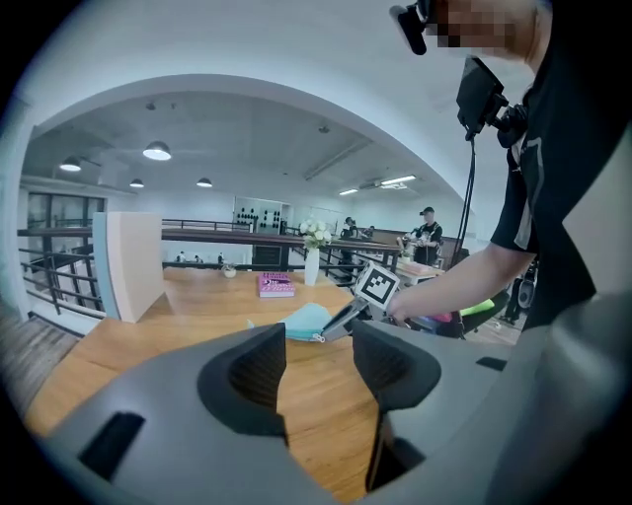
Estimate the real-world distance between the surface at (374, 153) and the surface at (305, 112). approx 6.9 ft
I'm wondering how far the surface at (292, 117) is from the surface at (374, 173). Close to 10.6 ft.
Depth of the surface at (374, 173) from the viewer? 15.1 ft from the camera.
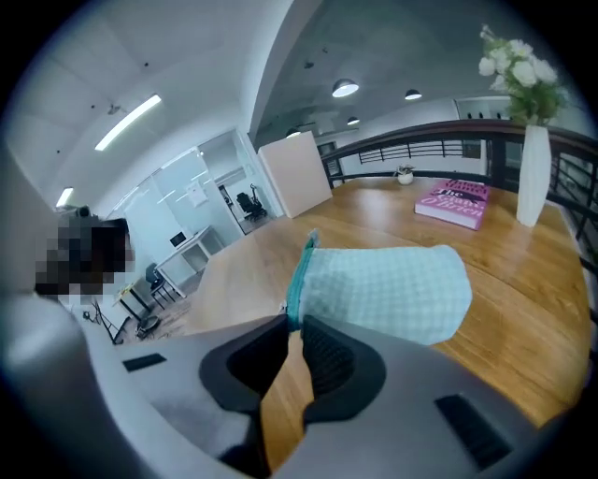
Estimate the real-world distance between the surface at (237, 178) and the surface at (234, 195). approx 2.3 ft
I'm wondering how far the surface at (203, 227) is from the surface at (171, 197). Close to 3.0 ft.
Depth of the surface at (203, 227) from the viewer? 8.8 ft from the camera.
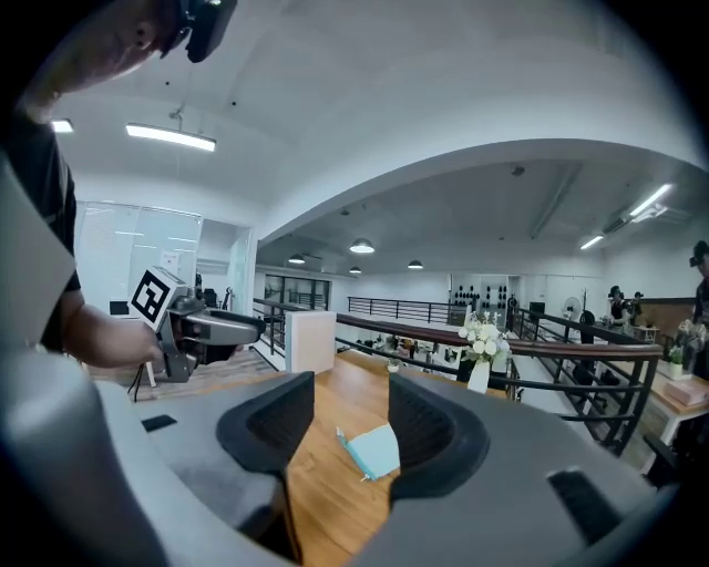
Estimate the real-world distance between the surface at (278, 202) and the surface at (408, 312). approx 19.3 ft
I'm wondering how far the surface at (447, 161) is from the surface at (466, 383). Close to 4.6 ft.
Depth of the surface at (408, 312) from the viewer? 21.6 ft from the camera.
